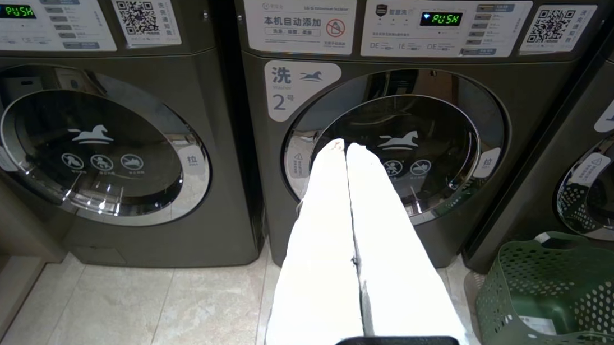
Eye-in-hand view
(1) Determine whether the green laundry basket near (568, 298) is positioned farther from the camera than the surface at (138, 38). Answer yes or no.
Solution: Yes.
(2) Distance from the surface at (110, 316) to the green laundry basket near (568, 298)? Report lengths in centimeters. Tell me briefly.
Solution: Looks like 154 cm.
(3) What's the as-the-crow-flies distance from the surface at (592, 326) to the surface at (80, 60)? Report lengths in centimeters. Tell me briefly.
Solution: Close to 155 cm.
